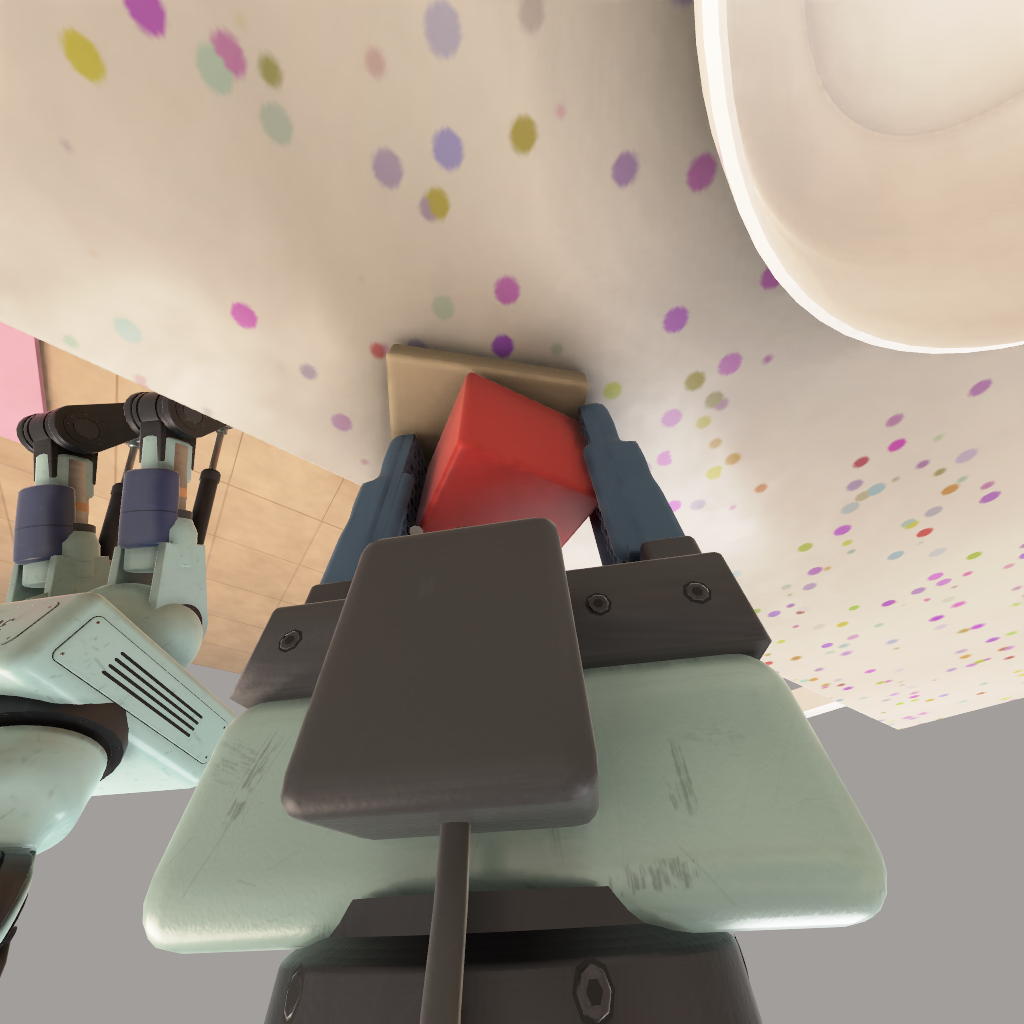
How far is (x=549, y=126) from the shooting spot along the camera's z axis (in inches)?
3.97

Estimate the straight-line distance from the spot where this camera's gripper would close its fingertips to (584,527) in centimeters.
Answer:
7.6

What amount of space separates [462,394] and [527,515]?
0.153 ft

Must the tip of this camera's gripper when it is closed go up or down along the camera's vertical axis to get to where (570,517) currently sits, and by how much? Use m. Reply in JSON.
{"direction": "down", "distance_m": 0.028}

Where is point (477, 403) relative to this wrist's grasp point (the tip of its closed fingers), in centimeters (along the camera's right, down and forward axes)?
(-0.6, -0.7, -3.9)

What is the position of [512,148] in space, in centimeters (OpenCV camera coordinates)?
(0.0, -10.2, 10.3)

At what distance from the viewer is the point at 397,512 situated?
0.12 metres

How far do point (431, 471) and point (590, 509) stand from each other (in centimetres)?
6.1

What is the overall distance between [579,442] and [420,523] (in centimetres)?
6.2

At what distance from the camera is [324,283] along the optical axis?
0.407 feet

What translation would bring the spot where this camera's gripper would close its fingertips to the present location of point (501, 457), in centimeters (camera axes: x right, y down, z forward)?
(0.2, 1.2, -5.4)

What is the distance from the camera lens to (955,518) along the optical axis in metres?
0.21

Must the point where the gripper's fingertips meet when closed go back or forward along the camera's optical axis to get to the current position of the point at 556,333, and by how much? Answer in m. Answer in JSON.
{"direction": "back", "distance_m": 0.019}

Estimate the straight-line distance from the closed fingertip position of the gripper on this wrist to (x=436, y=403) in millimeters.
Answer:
32

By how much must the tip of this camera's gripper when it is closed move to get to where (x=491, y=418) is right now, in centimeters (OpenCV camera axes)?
(-0.2, -0.2, -4.2)

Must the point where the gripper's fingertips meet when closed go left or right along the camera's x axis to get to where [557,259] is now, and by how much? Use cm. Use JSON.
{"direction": "right", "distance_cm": 1.9}

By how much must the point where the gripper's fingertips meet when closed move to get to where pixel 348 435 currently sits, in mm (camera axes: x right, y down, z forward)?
(-68, -7, 7)

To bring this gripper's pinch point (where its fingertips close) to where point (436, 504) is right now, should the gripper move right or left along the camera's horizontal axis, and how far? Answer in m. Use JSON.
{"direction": "left", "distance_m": 0.018}

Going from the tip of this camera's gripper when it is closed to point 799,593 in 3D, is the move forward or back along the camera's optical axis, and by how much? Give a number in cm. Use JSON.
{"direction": "forward", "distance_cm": 10.0}

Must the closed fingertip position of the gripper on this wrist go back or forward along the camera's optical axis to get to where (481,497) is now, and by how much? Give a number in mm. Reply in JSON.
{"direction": "back", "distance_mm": 45}
